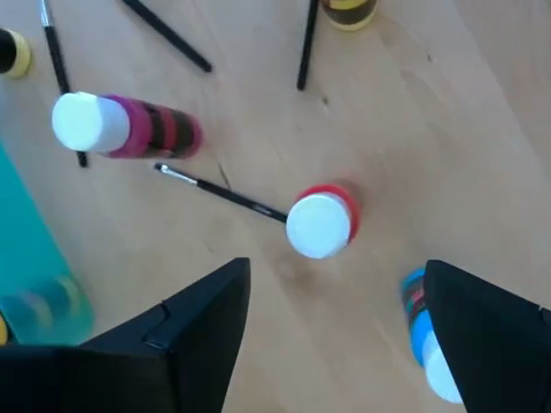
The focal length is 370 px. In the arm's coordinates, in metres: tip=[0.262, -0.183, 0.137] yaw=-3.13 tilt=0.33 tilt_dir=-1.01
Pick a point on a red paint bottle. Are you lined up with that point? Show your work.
Red paint bottle: pixel (113, 125)
Where the gripper would land: (346, 249)
Gap right in the image: about -0.111 m
Gap up in the image: about 0.055 m
Image right, in the arm's axes = (cos(yaw), sin(yaw)) = (cos(-3.13), sin(-3.13)) = (-1.000, -0.012)
Image up, in the arm's axes = (-sin(yaw), cos(yaw)) = (0.012, -1.000)
Move = gap right * image right + gap up * image up = -0.111 * (-1.000, -0.012) + 0.055 * (0.012, -1.000) = (0.112, -0.054) m
New position = tip + move = (0.262, -0.183) + (0.112, -0.054) = (0.374, -0.237) m
Length of the move = sqrt(0.112^2 + (-0.054)^2) = 0.124 m
Lined up (within 0.02 m)? 0.124 >= 0.02, so no
